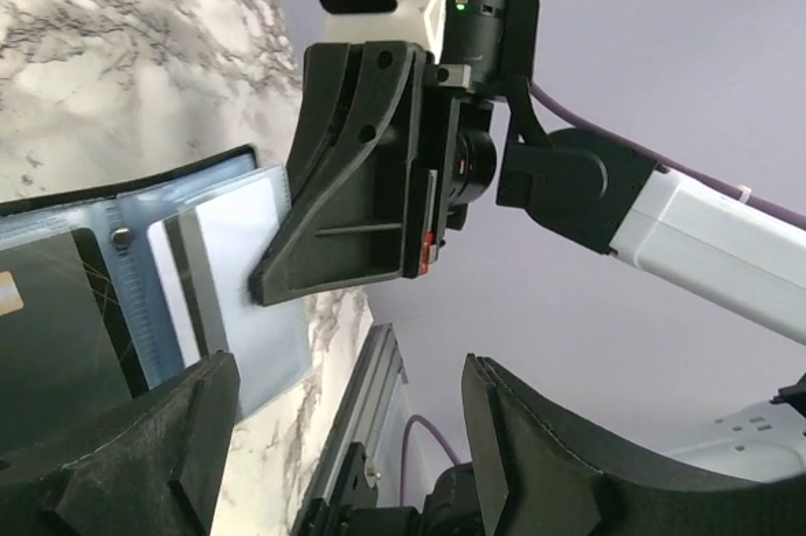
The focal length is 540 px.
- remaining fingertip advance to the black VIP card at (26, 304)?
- 15mm
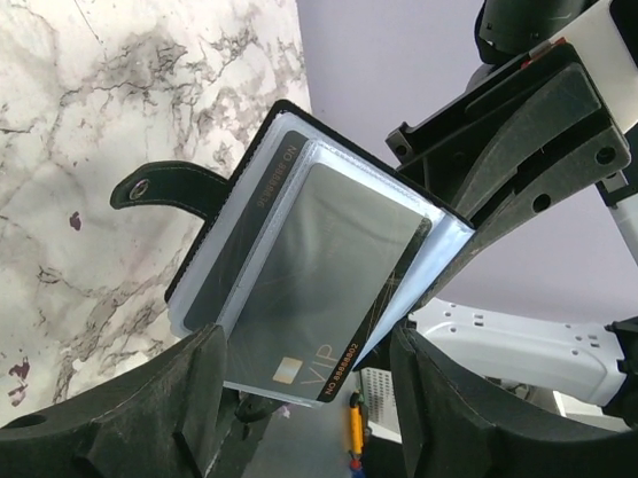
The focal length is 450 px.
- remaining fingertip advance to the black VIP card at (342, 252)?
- 30mm
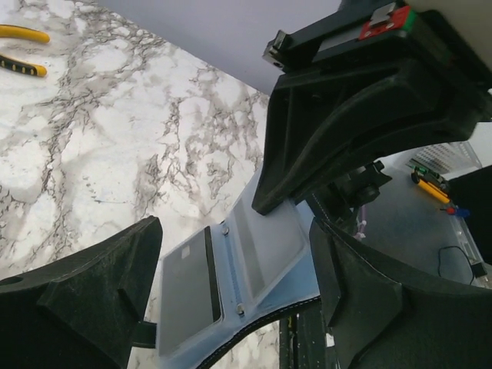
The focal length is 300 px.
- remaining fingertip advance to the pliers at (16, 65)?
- 279mm
